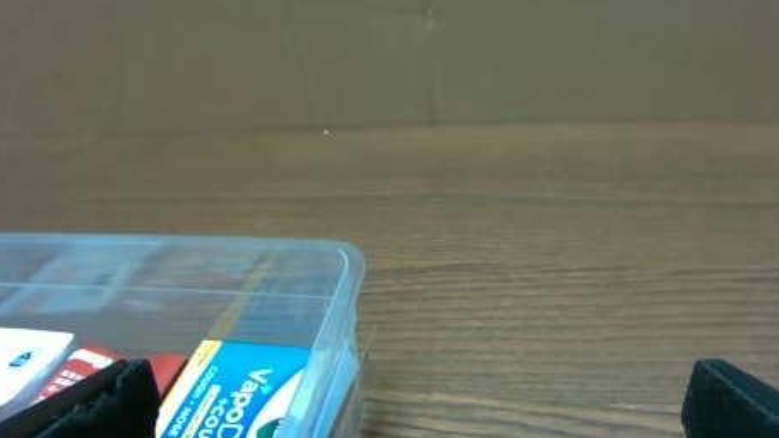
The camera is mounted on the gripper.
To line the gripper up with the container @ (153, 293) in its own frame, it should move 14.8 centimeters to the left and 11.3 centimeters down.
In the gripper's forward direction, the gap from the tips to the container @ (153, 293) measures 18.6 centimeters.
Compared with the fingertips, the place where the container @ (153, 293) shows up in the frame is higher.
